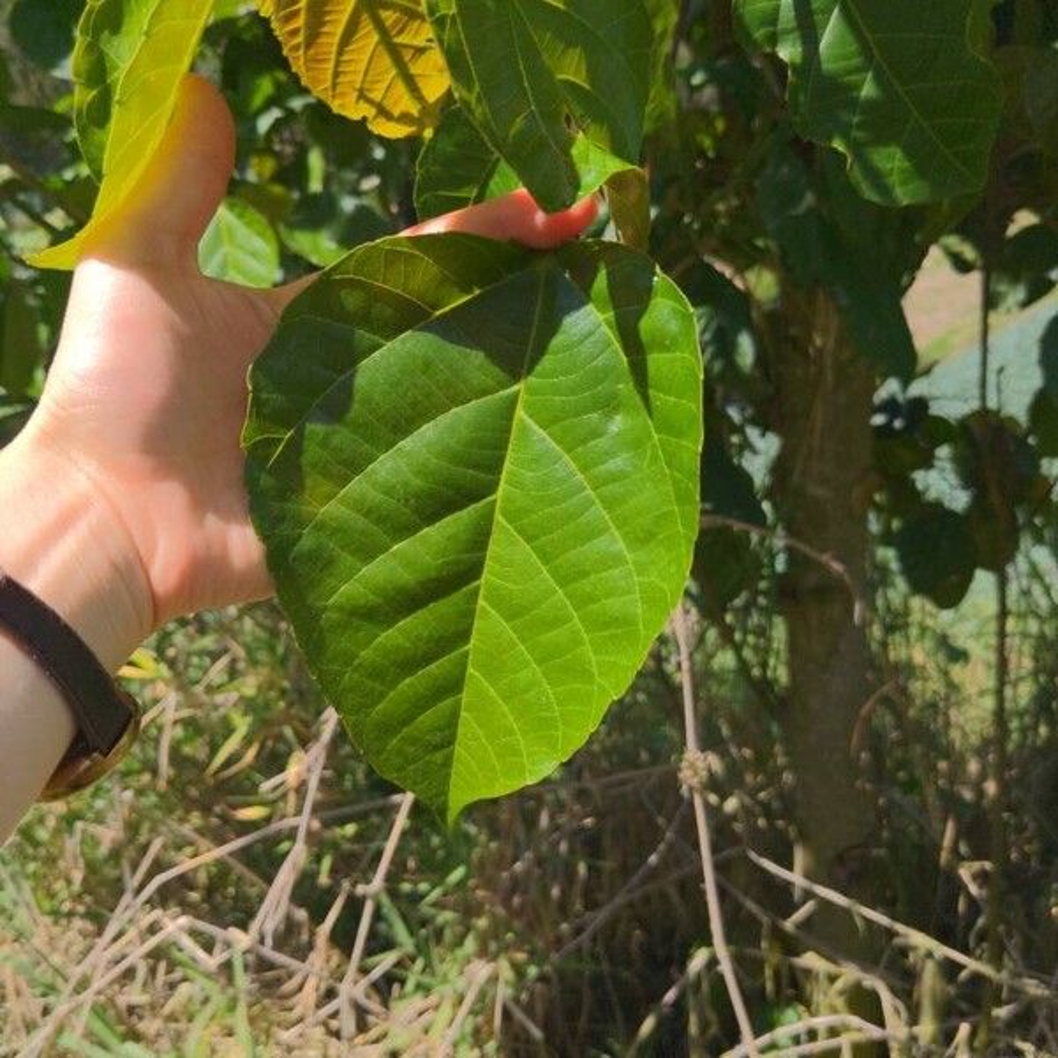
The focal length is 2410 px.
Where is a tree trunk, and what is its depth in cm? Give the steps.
Position in the image: (826, 598)
Endpoints: (815, 297), (841, 953)
Apparent size = √((841 - 815)² + (953 - 297)²) = 657 px
Physical size ≈ 74.2 cm
Distance = focal length × physical size / apparent size = 2410 × 74.2 / 657 = 272.2 cm
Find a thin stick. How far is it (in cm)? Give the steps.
Position in the image: (707, 836)
Endpoints: (676, 610), (746, 1055)
Apparent size = √((746 - 676)² + (1055 - 610)²) = 450 px
Physical size ≈ 41.0 cm
Distance = focal length × physical size / apparent size = 2410 × 41.0 / 450 = 219.6 cm
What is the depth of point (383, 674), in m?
1.417
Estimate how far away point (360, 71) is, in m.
1.482
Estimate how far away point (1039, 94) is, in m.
1.829
